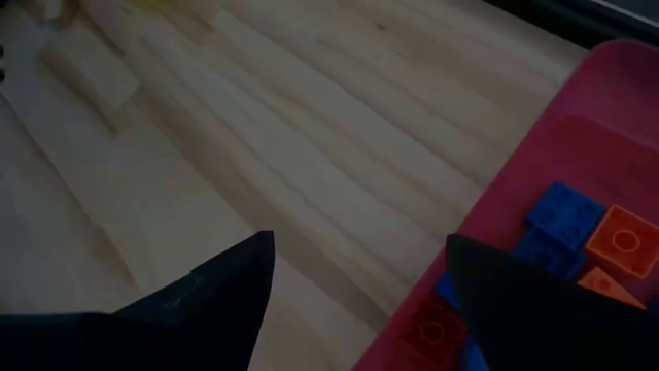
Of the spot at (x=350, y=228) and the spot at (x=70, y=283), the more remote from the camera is the spot at (x=70, y=283).
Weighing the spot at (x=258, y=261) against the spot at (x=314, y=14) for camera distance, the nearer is the spot at (x=258, y=261).
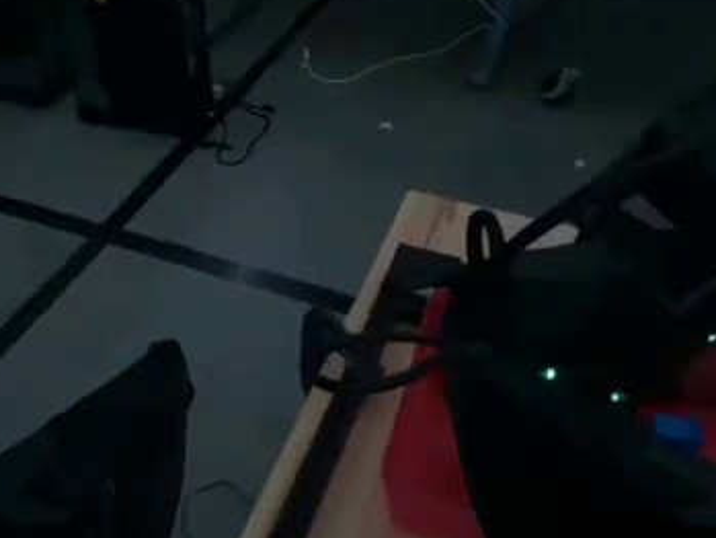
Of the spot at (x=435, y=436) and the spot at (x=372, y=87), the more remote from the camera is the spot at (x=372, y=87).
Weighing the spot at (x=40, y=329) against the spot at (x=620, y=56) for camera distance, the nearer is the spot at (x=40, y=329).
